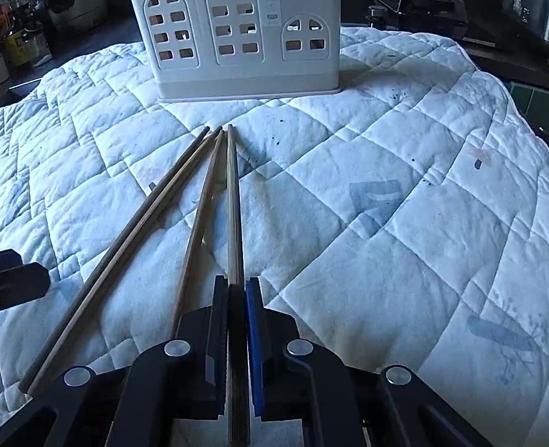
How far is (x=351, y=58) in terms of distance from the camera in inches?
14.02

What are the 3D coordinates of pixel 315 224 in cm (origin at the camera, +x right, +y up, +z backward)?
(2.5, -0.1, -19.3)

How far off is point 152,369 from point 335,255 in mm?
128

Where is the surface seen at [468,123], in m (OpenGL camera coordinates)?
(0.191, 0.091, -0.258)

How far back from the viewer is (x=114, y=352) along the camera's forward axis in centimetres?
14.1

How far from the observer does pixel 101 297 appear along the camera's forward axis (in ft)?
0.525

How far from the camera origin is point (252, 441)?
0.380ft

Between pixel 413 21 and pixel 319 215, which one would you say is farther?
pixel 413 21

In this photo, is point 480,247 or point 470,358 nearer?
point 470,358

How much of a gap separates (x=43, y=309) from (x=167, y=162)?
14.3cm

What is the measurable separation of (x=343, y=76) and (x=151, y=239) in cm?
26.6

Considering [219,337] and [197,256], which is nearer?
[219,337]

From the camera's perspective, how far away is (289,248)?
182mm

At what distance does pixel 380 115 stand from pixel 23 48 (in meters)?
0.887

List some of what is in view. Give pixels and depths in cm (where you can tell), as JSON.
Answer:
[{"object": "white utensil holder", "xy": [238, 27], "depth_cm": 24.3}, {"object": "black appliance", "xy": [546, 7]}]

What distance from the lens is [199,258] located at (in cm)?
17.8

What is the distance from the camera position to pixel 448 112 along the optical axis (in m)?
0.272

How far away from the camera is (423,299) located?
15.6 centimetres
